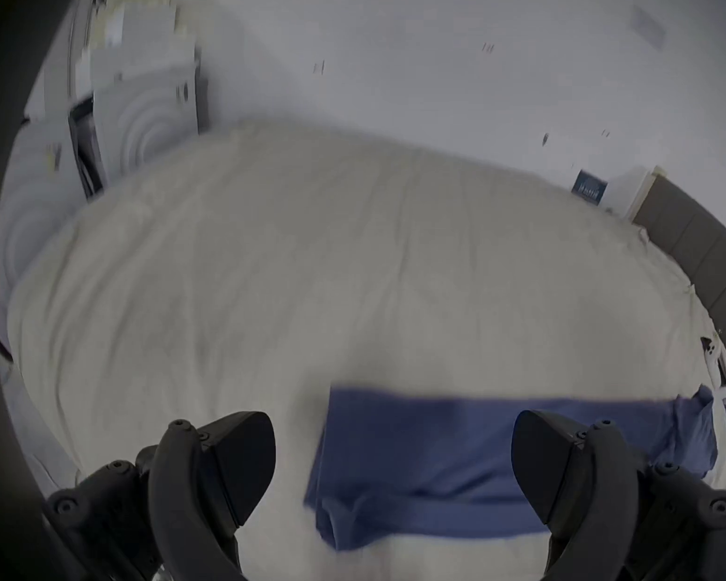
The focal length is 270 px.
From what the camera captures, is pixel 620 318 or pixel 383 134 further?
pixel 383 134

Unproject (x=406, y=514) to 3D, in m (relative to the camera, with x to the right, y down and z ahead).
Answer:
(0.031, 0.190, 0.169)

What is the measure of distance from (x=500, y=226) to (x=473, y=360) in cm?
34.3

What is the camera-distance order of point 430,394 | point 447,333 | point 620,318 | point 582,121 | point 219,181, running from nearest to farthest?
point 430,394
point 447,333
point 620,318
point 219,181
point 582,121

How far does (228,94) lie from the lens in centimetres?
95.6

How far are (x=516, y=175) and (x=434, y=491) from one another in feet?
3.453

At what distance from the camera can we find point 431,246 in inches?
16.26

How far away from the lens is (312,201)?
47.9 centimetres

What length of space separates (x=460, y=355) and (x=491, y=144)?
39.08 inches

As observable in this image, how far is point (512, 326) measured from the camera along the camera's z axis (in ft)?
1.036

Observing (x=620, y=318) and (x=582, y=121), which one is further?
(x=582, y=121)

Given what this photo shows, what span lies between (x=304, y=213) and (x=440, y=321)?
0.297 m

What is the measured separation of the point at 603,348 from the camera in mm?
294

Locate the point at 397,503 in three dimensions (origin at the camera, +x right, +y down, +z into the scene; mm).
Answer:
(23, 181, 176)

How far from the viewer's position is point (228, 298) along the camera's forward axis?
1.019 feet

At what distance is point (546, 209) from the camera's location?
628 millimetres

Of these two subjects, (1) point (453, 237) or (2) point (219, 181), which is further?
(2) point (219, 181)

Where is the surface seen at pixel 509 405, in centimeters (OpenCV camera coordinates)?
(15.6, 12.7, 24.1)

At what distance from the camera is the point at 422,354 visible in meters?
0.281

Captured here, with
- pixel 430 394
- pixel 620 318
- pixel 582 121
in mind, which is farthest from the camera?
pixel 582 121

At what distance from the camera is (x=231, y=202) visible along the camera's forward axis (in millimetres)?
462

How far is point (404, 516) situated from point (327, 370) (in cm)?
15.7

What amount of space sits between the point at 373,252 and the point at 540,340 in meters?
0.272
